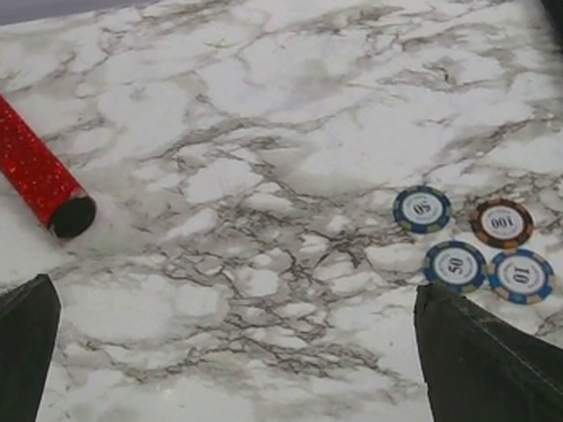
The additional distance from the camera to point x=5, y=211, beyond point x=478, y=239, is 6.5 centimeters.
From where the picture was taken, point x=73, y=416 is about 38.1 centimeters away.
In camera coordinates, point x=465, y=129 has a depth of 48.3 centimeters.
